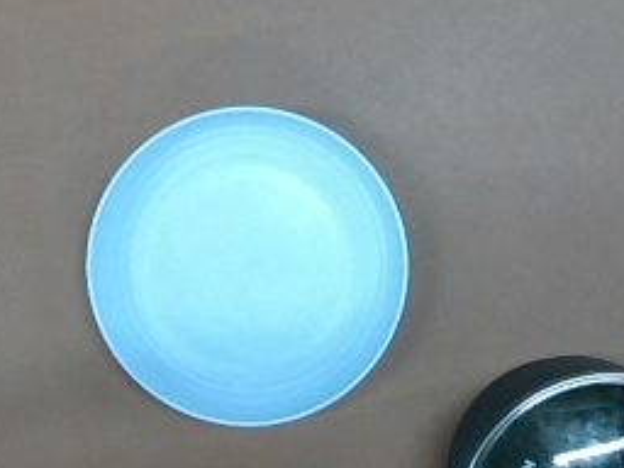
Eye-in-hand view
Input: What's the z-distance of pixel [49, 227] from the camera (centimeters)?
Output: 61.6 cm
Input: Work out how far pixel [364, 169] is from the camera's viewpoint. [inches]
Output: 23.4 in
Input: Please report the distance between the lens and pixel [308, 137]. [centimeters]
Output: 60.1 cm
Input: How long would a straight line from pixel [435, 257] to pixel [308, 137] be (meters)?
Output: 0.112 m
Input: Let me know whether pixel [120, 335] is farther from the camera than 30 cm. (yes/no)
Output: yes
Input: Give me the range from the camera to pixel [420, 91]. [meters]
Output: 0.612 m
